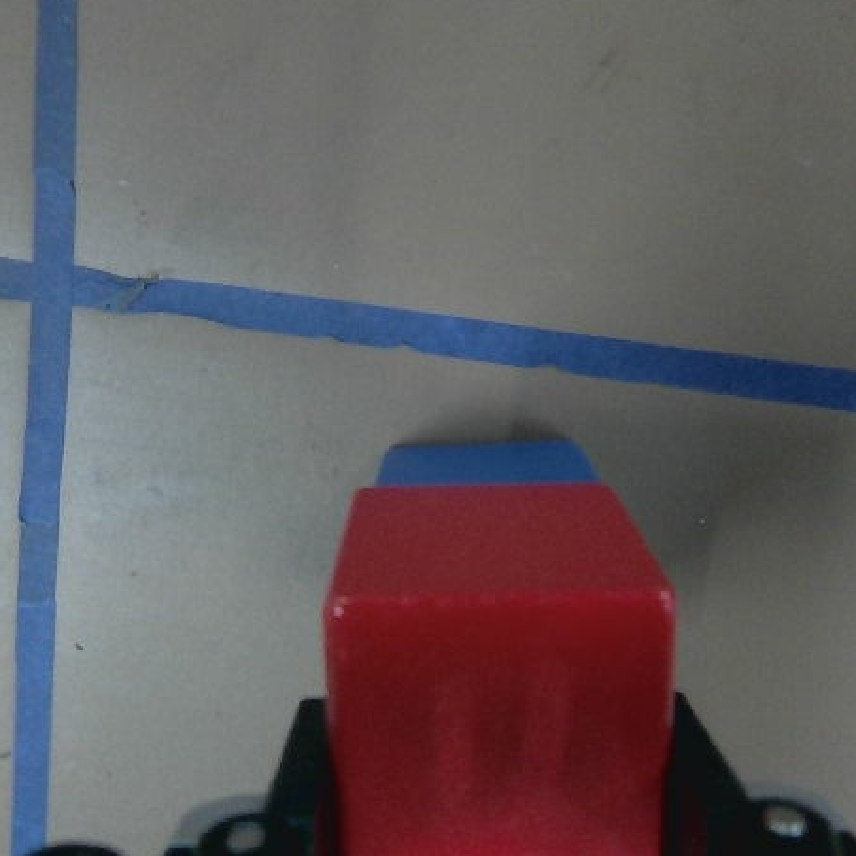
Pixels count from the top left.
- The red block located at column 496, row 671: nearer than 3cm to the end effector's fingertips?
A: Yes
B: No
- B
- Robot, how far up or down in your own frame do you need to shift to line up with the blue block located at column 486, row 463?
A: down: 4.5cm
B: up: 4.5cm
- B
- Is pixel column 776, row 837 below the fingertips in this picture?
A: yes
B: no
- A
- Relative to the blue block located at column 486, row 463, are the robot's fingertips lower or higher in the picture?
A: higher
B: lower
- B
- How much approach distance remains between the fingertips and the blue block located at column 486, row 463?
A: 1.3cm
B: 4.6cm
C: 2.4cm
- B
